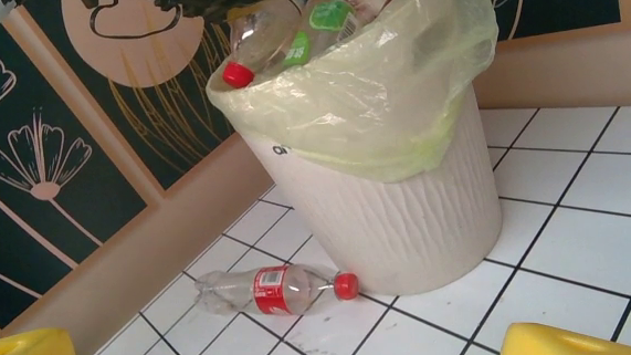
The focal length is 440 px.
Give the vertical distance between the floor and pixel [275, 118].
around 269 mm
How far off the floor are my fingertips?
around 321 mm
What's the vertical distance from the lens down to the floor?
around 390 mm
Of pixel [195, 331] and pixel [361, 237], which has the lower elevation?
pixel [195, 331]
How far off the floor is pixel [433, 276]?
around 22 mm
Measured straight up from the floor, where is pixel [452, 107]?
around 210 mm
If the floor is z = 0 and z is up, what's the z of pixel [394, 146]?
around 207 mm
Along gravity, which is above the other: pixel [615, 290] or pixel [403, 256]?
pixel [403, 256]
